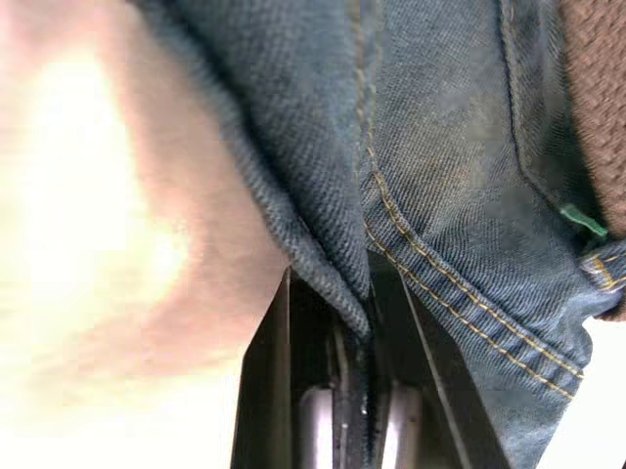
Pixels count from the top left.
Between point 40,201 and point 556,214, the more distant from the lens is point 556,214.
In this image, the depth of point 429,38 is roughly 0.10 metres.
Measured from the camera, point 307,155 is 0.06 metres away.
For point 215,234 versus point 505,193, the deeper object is point 505,193.
